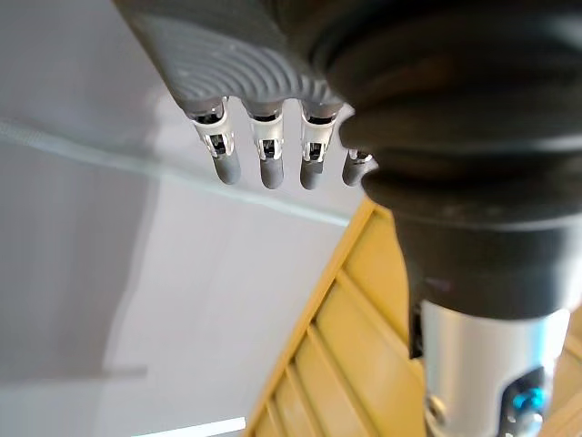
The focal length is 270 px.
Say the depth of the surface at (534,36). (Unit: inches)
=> around 1.8 in
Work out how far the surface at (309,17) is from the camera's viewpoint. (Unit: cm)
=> around 6.2 cm
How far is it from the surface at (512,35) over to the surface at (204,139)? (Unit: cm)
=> around 14.6 cm
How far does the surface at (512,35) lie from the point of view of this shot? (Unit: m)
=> around 0.045 m
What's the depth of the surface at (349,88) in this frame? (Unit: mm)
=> around 71 mm
